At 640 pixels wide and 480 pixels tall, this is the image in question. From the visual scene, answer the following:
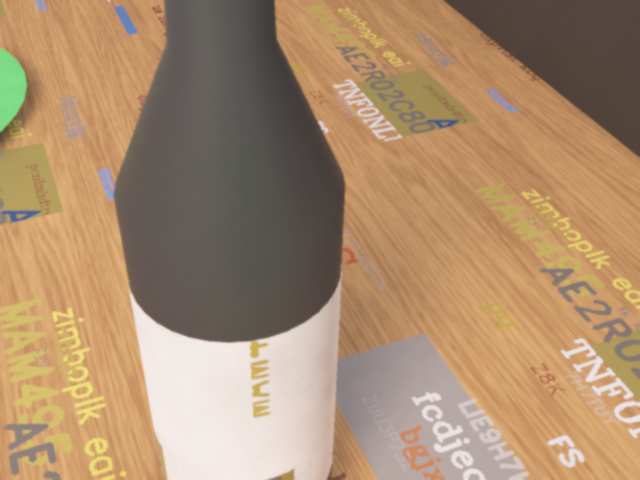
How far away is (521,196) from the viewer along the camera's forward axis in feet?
1.909

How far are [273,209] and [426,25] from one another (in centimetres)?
59.4

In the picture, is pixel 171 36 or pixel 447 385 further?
pixel 447 385

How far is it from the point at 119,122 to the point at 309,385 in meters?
0.408

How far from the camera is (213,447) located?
303 millimetres

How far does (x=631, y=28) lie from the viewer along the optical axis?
0.599m

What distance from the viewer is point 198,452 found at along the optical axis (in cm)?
30.8

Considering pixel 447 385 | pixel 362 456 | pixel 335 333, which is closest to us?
pixel 335 333

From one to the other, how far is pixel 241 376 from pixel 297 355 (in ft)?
0.066

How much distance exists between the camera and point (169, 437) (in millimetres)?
315

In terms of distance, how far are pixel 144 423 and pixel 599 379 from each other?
24.7 cm

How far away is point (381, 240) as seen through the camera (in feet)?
1.777

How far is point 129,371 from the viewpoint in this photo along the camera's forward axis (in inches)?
17.77

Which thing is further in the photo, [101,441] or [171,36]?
[101,441]

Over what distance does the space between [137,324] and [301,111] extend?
10.0 cm

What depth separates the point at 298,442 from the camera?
31.3 centimetres

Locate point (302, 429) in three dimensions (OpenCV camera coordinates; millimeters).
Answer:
(-7, 71, 309)

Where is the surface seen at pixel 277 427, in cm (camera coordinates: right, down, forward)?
(-1.5, 6.8, 30.0)

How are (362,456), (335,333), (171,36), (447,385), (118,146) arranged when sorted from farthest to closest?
(118,146), (447,385), (362,456), (335,333), (171,36)

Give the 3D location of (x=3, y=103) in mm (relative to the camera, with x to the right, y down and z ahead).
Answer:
(-246, -106, 639)

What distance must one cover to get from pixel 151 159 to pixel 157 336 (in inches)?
2.59

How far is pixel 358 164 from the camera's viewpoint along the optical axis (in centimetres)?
60.8
